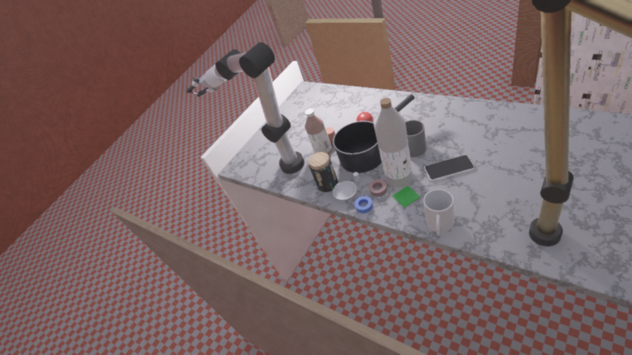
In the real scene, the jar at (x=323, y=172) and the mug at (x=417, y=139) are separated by 0.33 metres, point to point.
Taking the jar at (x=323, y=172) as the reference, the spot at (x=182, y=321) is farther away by 0.91 metres.
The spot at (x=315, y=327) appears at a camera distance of 0.89 metres.
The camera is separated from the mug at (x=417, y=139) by 1.24 metres.
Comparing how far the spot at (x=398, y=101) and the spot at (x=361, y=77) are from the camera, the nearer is the spot at (x=398, y=101).
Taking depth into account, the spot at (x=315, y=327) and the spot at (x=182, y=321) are 1.52 metres apart.
